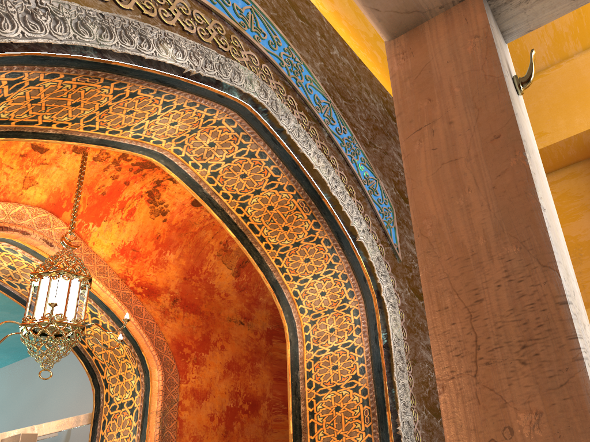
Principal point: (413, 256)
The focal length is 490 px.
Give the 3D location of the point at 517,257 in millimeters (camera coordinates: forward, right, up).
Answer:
(862, 183, -2)

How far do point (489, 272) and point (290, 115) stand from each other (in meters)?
3.75

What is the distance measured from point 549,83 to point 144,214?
5742mm

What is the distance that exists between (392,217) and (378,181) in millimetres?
448

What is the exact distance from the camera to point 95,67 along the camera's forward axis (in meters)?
2.82

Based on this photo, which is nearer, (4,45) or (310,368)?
(4,45)

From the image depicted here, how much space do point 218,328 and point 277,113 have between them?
415 cm

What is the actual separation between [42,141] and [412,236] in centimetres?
383

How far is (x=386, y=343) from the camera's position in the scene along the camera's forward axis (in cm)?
472

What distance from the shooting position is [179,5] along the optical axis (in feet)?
11.5

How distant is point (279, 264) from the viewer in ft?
16.5

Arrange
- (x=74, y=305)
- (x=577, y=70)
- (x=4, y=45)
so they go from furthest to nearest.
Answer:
(x=577, y=70)
(x=74, y=305)
(x=4, y=45)

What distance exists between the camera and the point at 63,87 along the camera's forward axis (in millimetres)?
2898

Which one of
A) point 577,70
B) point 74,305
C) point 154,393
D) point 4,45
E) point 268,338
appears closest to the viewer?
point 4,45

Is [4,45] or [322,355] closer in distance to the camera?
[4,45]

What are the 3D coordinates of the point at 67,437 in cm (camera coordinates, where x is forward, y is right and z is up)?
(735, -514, -272)

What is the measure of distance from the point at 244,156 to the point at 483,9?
363 cm

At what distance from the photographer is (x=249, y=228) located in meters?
4.85

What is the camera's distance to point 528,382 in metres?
0.79

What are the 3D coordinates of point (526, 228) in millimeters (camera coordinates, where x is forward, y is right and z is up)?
(872, 201, 49)

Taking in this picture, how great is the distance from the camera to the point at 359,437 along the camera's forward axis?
4.45 metres

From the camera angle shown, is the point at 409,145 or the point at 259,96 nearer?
the point at 409,145

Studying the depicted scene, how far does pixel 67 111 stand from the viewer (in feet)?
10.5
